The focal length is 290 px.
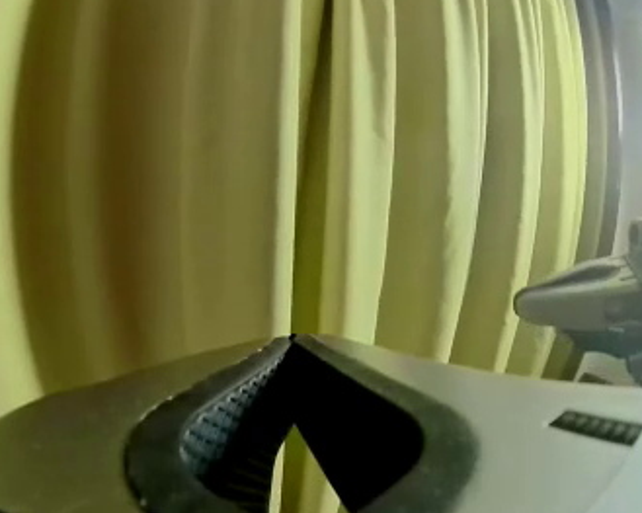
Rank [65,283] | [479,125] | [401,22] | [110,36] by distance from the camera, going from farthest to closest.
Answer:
[479,125] > [401,22] > [65,283] > [110,36]

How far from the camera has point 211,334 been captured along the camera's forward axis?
0.369 meters

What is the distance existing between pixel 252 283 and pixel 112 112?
27.2cm

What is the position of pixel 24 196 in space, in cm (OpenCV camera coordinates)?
(-35.4, -5.2, 24.9)

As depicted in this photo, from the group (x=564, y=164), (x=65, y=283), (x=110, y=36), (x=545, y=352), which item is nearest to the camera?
(x=110, y=36)

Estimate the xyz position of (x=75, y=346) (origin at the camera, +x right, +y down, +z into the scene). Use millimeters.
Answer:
(-339, 147, 343)

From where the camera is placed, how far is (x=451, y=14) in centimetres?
42.2

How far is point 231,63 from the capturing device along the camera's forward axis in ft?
0.884

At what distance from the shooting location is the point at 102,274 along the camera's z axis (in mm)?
331

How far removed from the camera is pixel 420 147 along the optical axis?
482 millimetres

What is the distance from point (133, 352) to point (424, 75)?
2.108 ft

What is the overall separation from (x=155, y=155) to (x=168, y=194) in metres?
0.050

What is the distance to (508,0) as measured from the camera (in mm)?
518

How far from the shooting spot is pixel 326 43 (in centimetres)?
34.1

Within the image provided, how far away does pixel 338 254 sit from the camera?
0.399m

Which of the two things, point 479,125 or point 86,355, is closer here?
point 86,355

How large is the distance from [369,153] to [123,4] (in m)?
0.392

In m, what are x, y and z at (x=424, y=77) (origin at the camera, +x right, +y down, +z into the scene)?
(0.192, -0.307, 0.445)

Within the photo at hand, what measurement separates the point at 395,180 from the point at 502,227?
1.264 feet

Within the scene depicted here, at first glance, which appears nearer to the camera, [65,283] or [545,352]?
[65,283]

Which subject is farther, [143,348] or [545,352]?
[545,352]

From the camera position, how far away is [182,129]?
29.0 centimetres

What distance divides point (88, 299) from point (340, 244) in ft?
1.144
